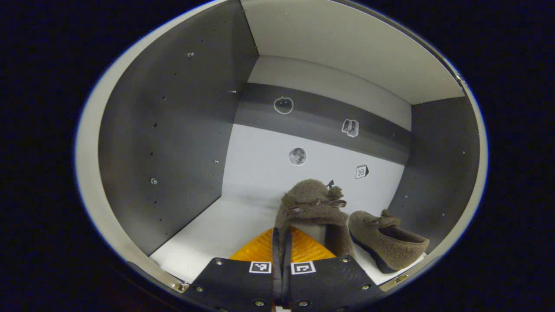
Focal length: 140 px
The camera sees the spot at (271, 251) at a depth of 8.6 centimetres.
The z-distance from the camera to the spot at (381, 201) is 28.4 centimetres.
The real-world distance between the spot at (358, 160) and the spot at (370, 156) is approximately 3.7 centimetres.
